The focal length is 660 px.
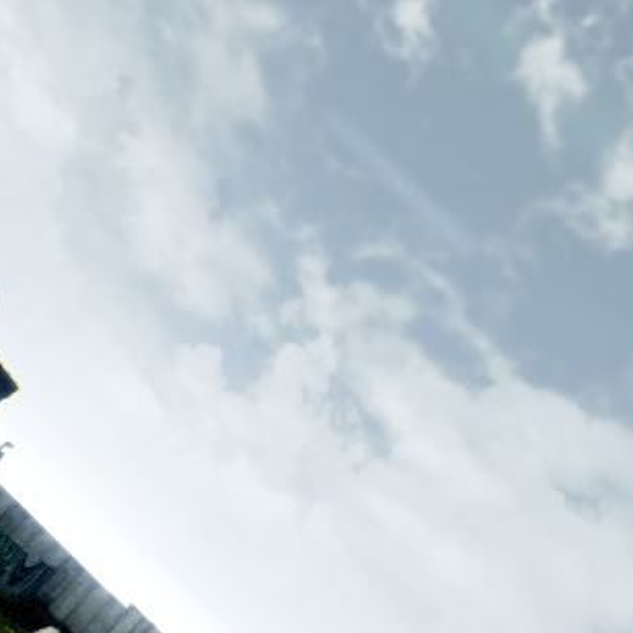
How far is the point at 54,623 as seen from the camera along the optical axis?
40.2 m

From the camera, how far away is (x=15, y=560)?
3571 cm

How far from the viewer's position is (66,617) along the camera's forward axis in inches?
1592

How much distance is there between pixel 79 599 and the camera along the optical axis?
134 ft

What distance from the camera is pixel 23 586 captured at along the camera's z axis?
38894 mm
